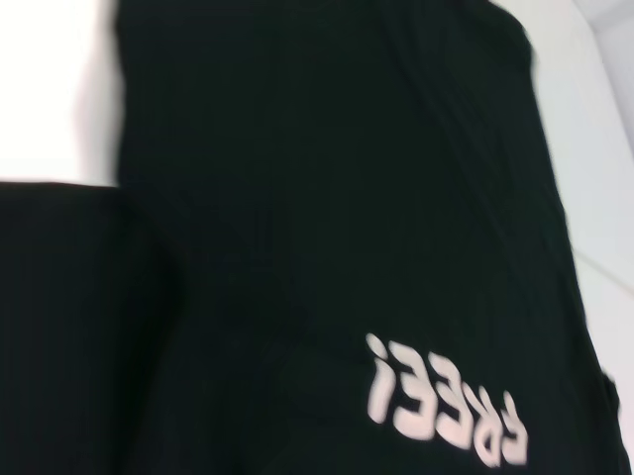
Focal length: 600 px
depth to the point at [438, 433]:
0.359 m.
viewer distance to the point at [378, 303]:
0.365 m.
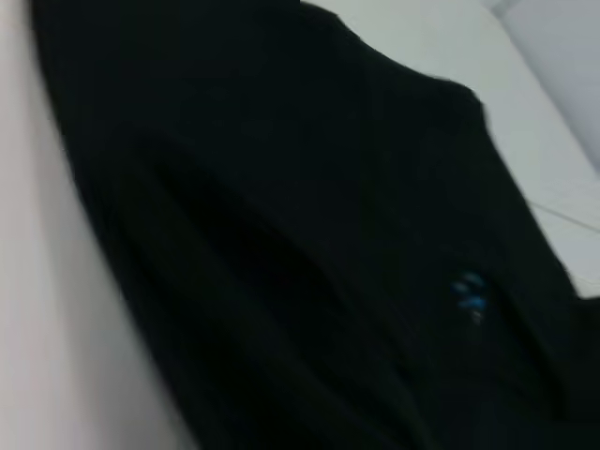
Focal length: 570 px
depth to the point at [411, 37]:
0.666 m.
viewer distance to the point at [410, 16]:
0.714 m.
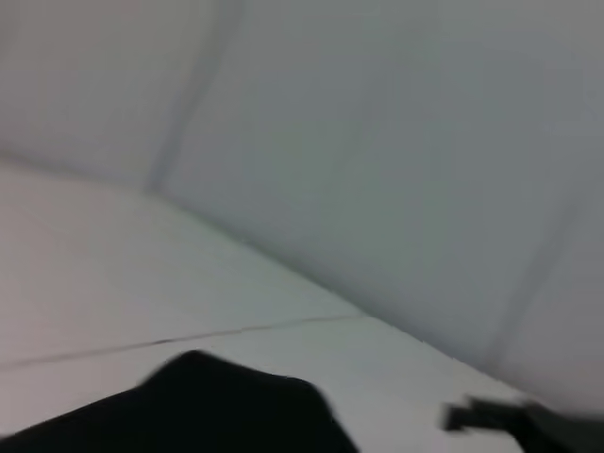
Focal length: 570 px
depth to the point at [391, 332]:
0.898 m.
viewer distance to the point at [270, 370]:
0.572 m.
